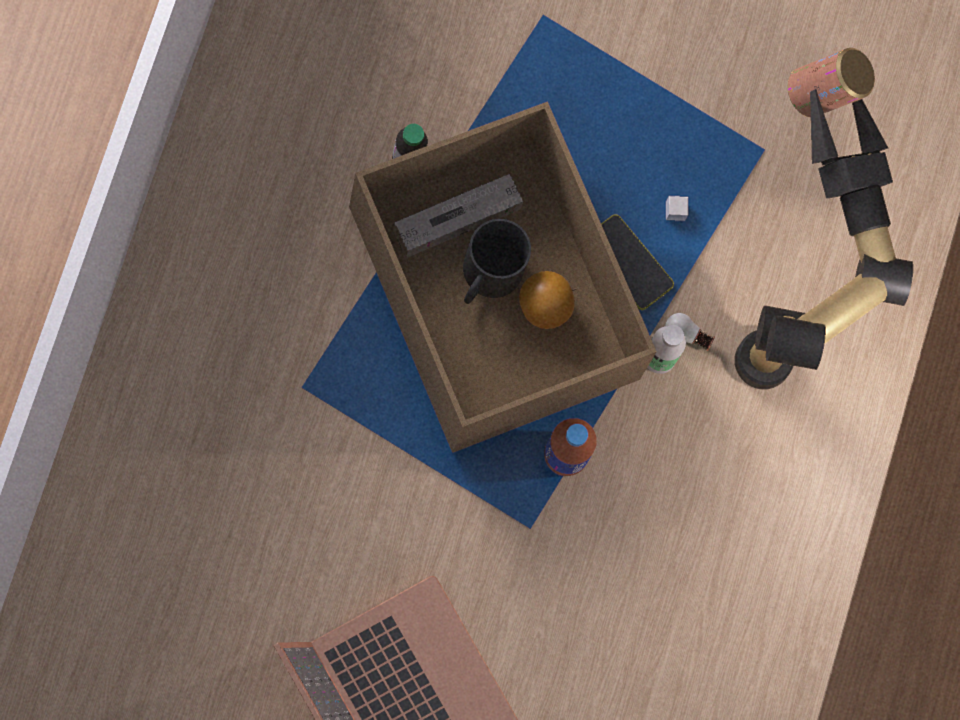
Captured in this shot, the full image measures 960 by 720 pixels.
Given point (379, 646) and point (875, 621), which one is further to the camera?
point (875, 621)

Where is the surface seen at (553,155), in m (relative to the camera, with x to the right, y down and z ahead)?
(0.107, -0.299, 4.817)

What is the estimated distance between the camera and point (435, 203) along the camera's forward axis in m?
4.885

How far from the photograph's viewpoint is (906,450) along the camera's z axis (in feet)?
18.718

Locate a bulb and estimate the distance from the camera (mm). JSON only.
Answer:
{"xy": [690, 330], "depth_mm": 4842}

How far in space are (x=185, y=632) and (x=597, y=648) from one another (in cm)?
59.2

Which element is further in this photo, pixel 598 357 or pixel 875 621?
pixel 875 621

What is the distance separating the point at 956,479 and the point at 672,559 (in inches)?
41.79

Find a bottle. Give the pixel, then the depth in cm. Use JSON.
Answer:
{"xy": [667, 348], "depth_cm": 475.1}

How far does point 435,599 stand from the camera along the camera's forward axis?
4734 millimetres

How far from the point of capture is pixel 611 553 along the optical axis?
4787 mm

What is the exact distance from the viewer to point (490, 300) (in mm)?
4857

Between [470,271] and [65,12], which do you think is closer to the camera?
[470,271]

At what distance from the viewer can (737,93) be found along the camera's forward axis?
16.327 ft

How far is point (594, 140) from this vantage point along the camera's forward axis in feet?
16.191

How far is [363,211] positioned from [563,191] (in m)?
0.302

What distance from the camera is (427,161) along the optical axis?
4778 mm

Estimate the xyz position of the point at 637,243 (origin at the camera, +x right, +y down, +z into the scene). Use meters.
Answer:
(0.234, -0.173, 4.893)

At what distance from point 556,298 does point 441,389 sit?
0.231 m
